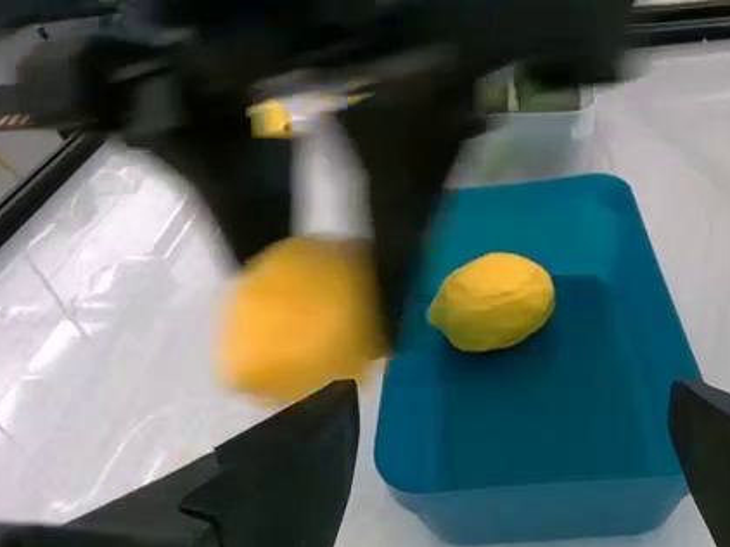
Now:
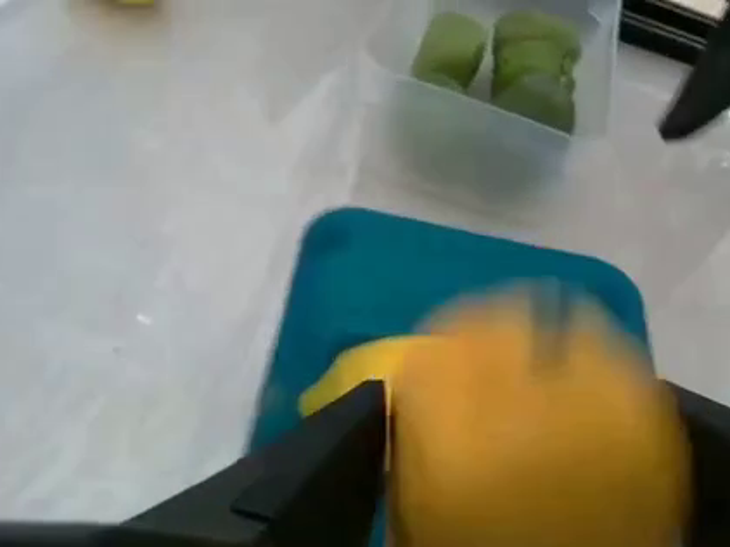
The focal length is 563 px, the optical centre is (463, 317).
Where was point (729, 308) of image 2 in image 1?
out of view
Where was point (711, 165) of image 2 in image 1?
[719, 106]
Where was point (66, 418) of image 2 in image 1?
hidden
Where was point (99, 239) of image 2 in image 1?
hidden
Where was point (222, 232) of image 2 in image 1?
hidden
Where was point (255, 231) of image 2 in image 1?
hidden
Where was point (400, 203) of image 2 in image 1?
hidden
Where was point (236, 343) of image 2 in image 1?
hidden
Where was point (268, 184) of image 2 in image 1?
hidden
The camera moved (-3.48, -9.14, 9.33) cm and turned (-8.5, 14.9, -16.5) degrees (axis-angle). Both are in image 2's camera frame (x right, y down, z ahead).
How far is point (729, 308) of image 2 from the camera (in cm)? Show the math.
Match in image 1: out of view, so can't triangulate
Estimated depth: about 33.1 cm
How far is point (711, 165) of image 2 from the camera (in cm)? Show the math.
Match in image 1: (719, 106)
Lens distortion: small
Without the rotation = (719, 106) rotated by (8.5, -14.9, 16.5) degrees = (626, 91)
Disparity in x = 626 - 711 = -85 px
Pixels from centre = 626 - 463 = 163 px
Depth = (focal length * move right - pixels from centre * move ahead) / disparity = (563 * (-3.48) - 163 * 9.33) / (-85) = (-1959.24 - 1520.79) / (-85) = -3480.03 / (-85) = 40.9 cm
